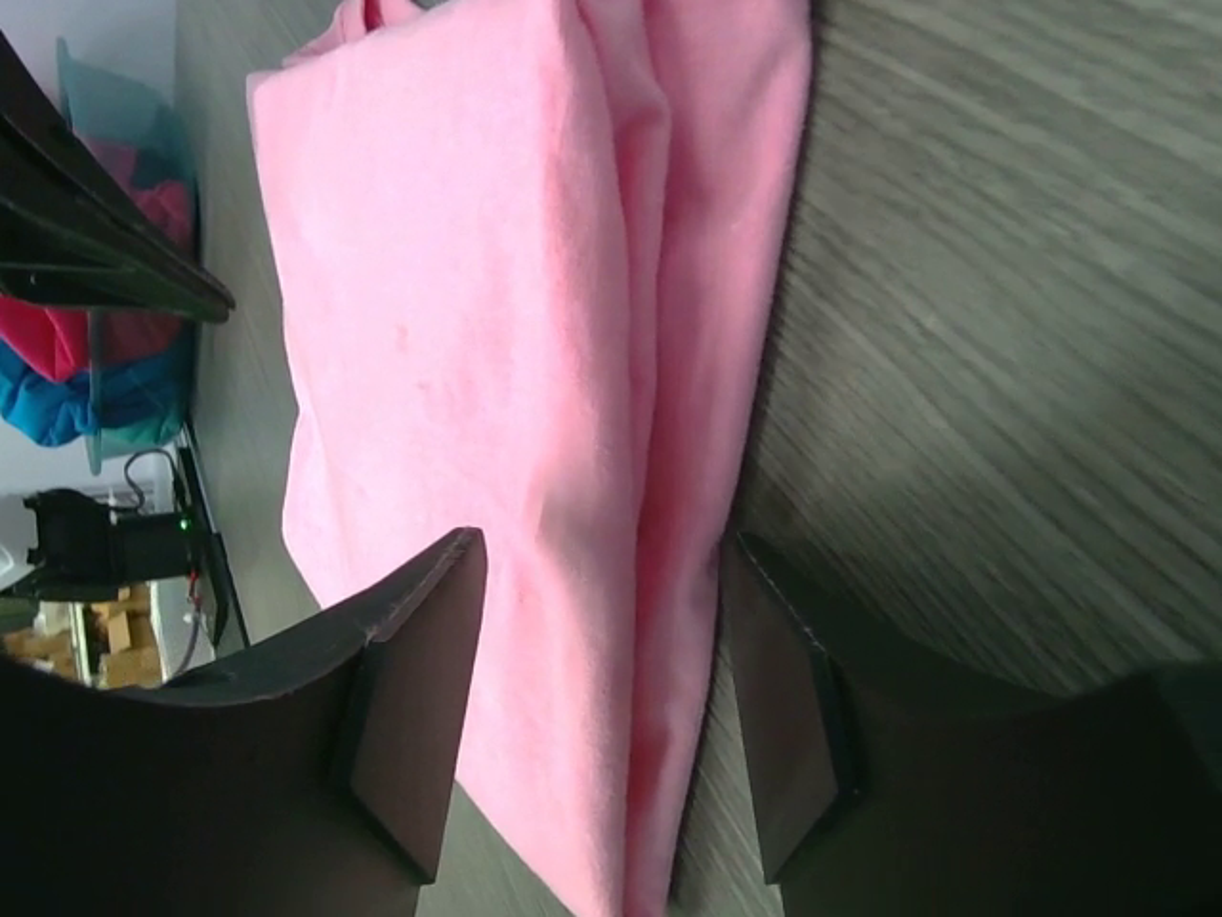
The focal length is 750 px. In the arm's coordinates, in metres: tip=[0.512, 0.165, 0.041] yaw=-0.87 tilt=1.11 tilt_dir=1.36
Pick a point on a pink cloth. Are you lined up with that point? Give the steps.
Pink cloth: pixel (527, 195)
Where the gripper would land if lowered straight down: (599, 547)
Offset right in the image ≈ -0.002 m
Offset up in the image ≈ 0.066 m
Image right, in the arm's axes = (cos(yaw), sin(yaw)) = (cos(-0.87), sin(-0.87)) = (0.645, -0.764)
Image up, in the arm's axes = (-sin(yaw), cos(yaw)) = (0.764, 0.645)
Move = offset right * image right + offset up * image up = -0.002 * (0.645, -0.764) + 0.066 * (0.764, 0.645) = (0.049, 0.044) m
Target = tip + move = (0.512, 0.165) + (0.049, 0.044) = (0.561, 0.209) m
Length of the move = sqrt(0.049^2 + 0.044^2) = 0.066 m
Lined up (within 0.02 m)? 0.066 >= 0.02, so no
